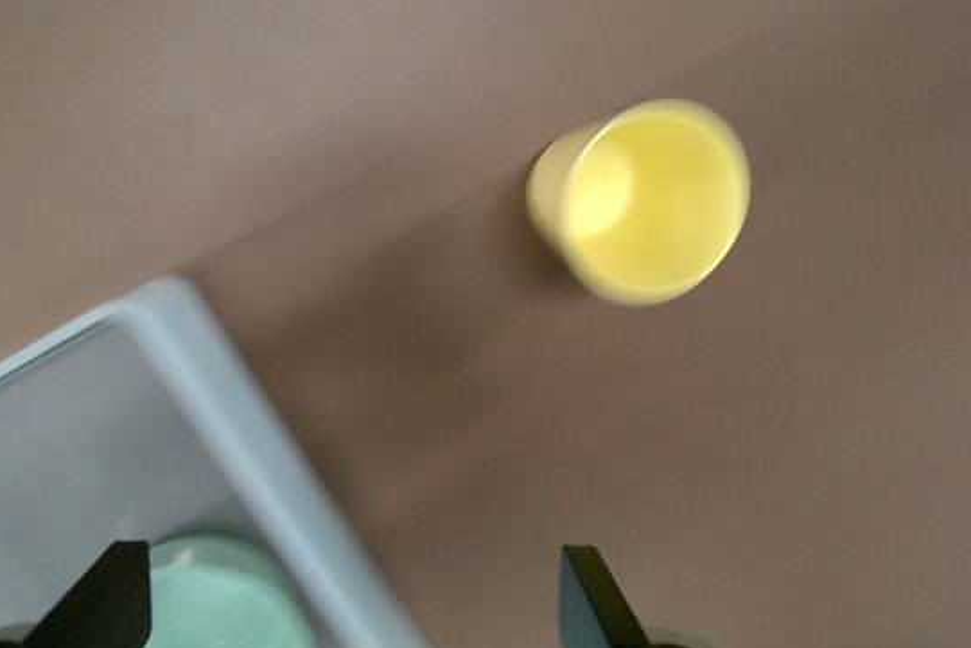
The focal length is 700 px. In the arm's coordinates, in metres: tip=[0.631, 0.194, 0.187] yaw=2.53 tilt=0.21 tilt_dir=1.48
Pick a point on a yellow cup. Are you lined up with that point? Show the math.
Yellow cup: at (638, 196)
Where the gripper would land: (340, 315)
Error right in the picture ≈ 0.148 m
Error up in the picture ≈ 0.056 m
Picture right, in the arm's axes = (cos(yaw), sin(yaw)) = (cos(2.53), sin(2.53)) = (-0.819, 0.574)
Picture up, in the arm's axes = (-sin(yaw), cos(yaw)) = (-0.574, -0.819)
Move = error right · picture right + error up · picture up = 0.148 · (-0.819, 0.574) + 0.056 · (-0.574, -0.819) = (-0.153, 0.039) m
Goal = tip + move = (0.631, 0.194) + (-0.153, 0.039) = (0.478, 0.233) m
Distance to move = √((-0.153)² + 0.039²) = 0.158 m
Lined up (within 0.02 m)? 0.158 ≥ 0.02, so no
